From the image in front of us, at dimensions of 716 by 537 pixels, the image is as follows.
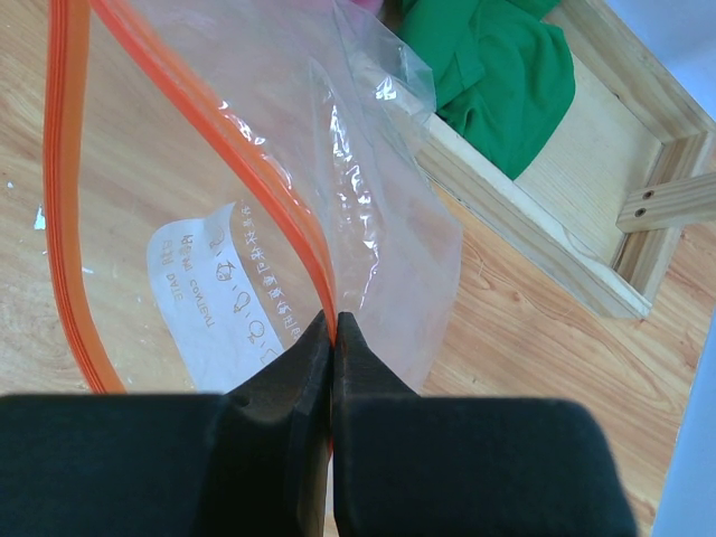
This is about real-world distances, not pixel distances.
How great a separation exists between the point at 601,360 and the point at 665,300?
0.118 metres

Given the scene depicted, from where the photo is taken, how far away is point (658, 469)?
0.458m

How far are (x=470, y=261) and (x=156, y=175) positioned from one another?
268 millimetres

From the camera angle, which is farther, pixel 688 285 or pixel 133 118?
pixel 688 285

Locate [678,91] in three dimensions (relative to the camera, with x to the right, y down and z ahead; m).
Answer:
(0.330, -0.178, 0.439)

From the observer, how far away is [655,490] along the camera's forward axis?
1.491 feet

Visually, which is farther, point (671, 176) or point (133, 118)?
point (671, 176)

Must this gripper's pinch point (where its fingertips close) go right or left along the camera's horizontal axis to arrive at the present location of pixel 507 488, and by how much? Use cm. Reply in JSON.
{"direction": "right", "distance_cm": 1.7}

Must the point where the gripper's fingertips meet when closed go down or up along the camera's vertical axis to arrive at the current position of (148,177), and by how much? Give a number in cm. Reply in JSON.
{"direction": "up", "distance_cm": 8.2}

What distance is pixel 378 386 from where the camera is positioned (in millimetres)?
83

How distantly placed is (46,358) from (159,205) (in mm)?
122

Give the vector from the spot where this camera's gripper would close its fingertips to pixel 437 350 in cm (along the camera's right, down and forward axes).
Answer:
(7.8, 5.3, 22.4)

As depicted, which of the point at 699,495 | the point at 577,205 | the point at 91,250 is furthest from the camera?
the point at 699,495

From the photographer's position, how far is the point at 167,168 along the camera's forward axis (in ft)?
1.020

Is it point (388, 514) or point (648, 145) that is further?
point (648, 145)

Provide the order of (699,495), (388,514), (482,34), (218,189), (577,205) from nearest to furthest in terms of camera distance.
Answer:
(388,514), (218,189), (482,34), (577,205), (699,495)

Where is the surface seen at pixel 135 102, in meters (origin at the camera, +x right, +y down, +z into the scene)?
(-0.156, -0.116, 0.307)

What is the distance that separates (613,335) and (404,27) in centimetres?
36.4

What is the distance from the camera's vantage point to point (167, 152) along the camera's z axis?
1.023 feet

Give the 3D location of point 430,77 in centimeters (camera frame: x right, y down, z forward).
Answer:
(5.7, -14.3, 32.9)

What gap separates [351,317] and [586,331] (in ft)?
1.263

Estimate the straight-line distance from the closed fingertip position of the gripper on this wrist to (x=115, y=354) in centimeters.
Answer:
21.3

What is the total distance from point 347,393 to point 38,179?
30.1 centimetres

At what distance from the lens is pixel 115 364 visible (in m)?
0.290

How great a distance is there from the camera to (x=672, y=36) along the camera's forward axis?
0.484 meters

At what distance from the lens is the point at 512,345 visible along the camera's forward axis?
15.90 inches

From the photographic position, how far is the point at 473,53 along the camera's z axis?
356mm
